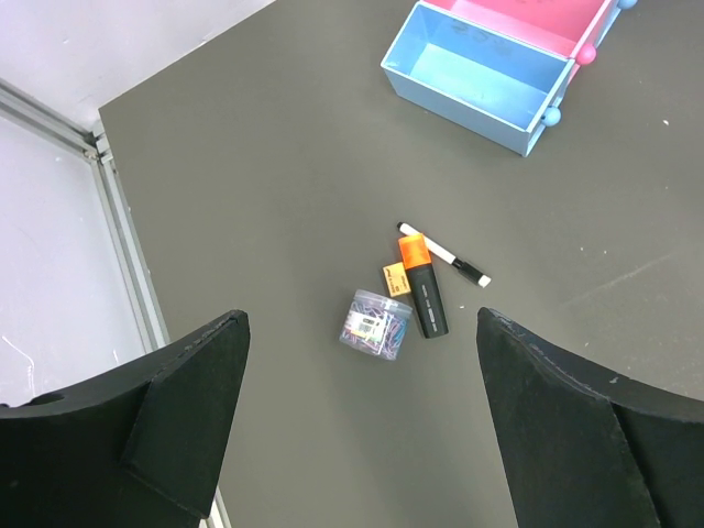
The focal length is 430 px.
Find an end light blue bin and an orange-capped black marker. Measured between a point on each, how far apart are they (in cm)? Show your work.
End light blue bin: pixel (482, 79), depth ~ 47.2 cm
Orange-capped black marker: pixel (414, 250), depth ~ 43.7 cm
Offset across the image ~ 20.6 cm
Depth offset = 47.2 - 43.7 = 3.5 cm
Straight-line distance = sqrt(offset across the image**2 + depth offset**2) = sqrt(20.6**2 + 3.5**2) = 20.9 cm
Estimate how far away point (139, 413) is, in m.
0.080
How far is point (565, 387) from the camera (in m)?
0.082
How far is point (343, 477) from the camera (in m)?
0.427
